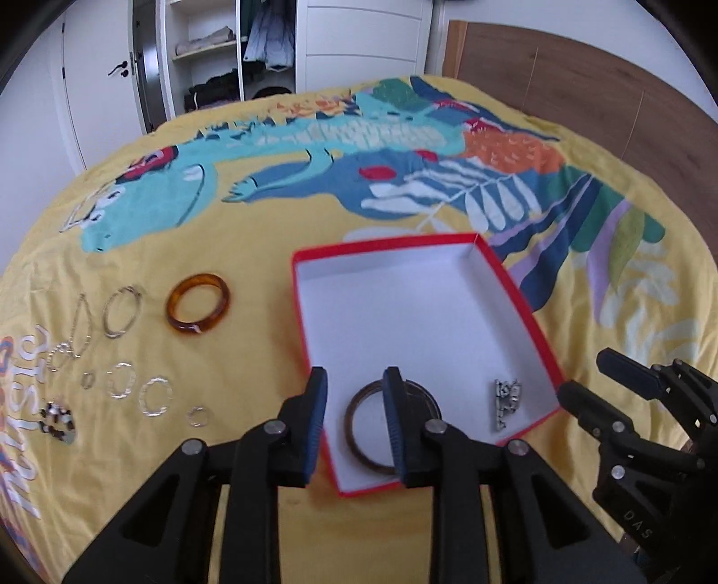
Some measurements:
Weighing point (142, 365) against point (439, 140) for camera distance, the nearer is point (142, 365).
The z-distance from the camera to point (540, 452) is 175 mm.
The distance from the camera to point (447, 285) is 284 mm.
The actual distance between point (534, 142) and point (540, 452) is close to 600 mm.
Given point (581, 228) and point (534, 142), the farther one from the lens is point (534, 142).
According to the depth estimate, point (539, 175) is 412 mm from the camera.
